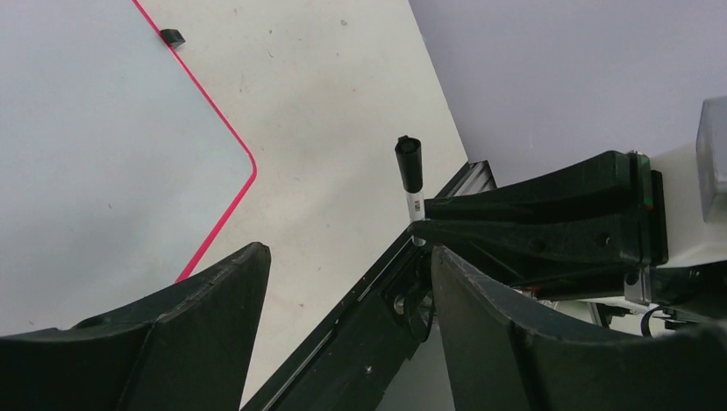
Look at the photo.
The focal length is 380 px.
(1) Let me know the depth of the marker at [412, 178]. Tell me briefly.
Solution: The depth is 0.194 metres.
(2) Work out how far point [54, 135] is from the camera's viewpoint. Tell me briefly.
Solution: 0.221 metres from the camera.
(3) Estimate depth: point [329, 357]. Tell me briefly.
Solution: 0.485 metres.
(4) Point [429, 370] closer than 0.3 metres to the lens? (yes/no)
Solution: no
